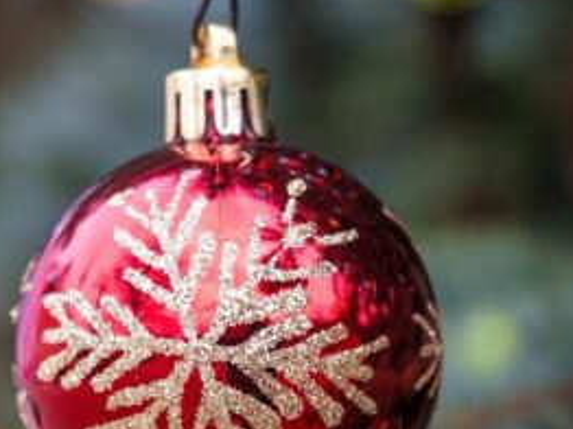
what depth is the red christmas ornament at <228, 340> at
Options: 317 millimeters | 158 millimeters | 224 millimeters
317 millimeters
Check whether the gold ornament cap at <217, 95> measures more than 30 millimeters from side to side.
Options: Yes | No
No
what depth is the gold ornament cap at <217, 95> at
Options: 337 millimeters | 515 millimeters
337 millimeters
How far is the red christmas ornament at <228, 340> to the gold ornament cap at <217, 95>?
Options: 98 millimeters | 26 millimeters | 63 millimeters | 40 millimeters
40 millimeters
